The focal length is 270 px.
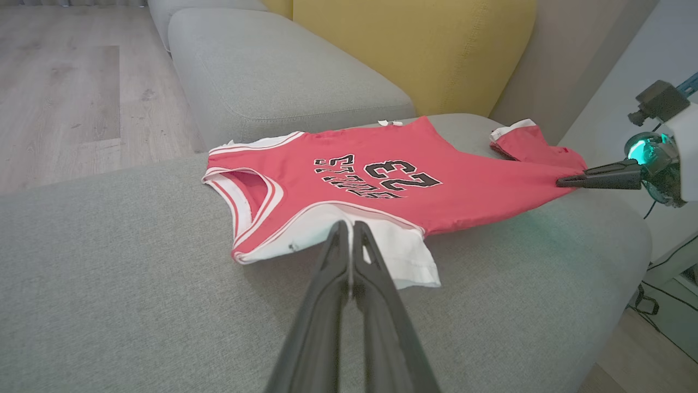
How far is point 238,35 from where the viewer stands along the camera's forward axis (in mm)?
872

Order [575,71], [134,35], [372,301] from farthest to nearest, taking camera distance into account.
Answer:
[134,35], [575,71], [372,301]

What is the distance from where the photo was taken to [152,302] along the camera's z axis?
0.221 m

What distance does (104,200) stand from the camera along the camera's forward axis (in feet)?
0.986

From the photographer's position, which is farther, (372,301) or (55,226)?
(55,226)

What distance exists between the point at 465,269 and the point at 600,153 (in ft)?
3.382

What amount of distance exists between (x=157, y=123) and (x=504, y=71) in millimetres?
1295

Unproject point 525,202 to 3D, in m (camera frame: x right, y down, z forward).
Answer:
(0.204, -0.007, 0.302)

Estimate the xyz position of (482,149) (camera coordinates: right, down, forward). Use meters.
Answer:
(0.269, -0.117, 0.529)

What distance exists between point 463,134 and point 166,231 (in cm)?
57.2

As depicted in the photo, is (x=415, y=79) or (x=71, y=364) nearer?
(x=71, y=364)

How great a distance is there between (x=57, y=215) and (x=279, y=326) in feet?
0.916

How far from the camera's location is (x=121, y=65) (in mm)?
1405

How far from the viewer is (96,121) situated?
3.324 ft

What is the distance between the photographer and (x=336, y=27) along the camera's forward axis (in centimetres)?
110.2

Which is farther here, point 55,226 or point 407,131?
point 407,131

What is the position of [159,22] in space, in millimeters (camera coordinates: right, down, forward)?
(-1049, -1038, 1423)

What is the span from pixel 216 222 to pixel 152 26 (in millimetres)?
2598

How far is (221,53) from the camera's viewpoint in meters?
0.760

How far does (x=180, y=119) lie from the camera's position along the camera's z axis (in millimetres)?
1112

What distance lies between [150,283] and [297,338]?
241 millimetres

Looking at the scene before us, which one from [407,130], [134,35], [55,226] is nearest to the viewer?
[55,226]

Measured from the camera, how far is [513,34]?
727mm
